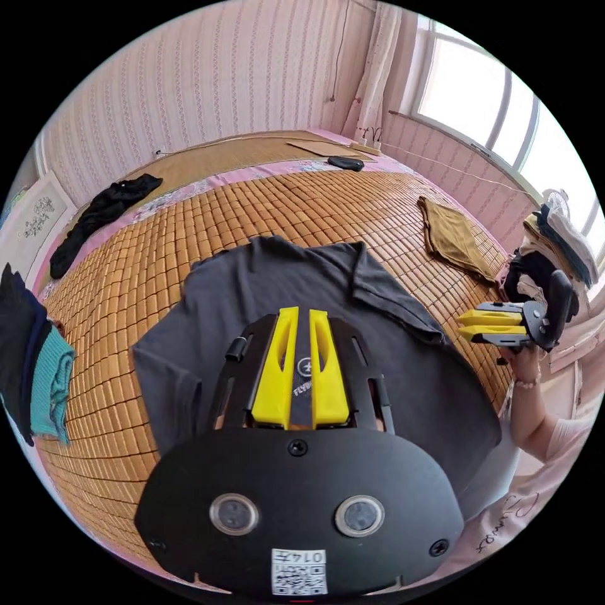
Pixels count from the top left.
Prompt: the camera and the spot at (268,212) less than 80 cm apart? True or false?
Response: True.

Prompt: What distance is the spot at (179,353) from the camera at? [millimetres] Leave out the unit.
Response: 195

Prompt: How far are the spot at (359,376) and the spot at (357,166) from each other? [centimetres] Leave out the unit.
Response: 78.3

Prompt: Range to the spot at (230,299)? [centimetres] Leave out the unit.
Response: 24.2

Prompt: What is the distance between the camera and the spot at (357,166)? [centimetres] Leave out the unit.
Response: 55.2

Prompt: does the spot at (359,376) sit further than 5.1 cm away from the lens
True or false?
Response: True.

